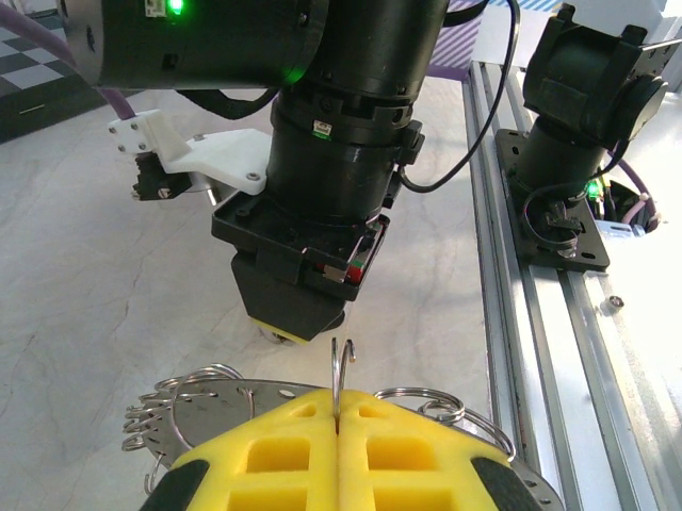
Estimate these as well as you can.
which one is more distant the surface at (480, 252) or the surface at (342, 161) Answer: the surface at (480, 252)
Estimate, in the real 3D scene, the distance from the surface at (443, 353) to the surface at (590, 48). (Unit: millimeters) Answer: 226mm
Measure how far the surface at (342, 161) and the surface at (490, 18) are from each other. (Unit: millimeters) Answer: 552mm
